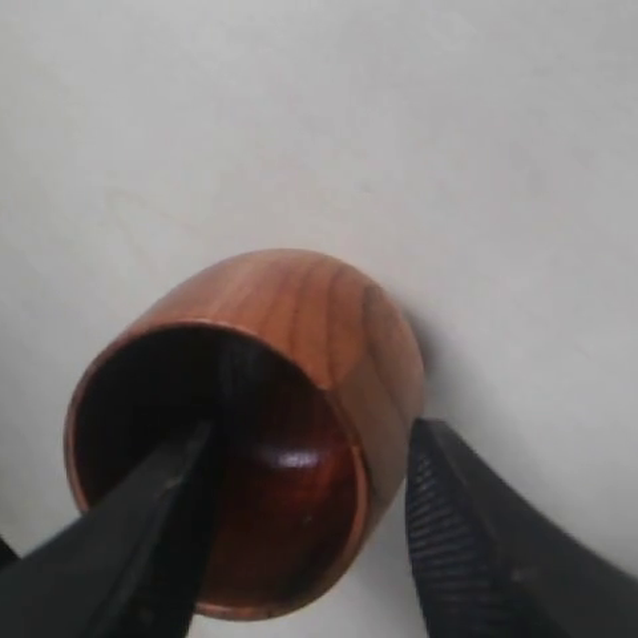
lateral and vertical gripper move to the wooden cup located at (299, 332):
0 cm left, then 2 cm up
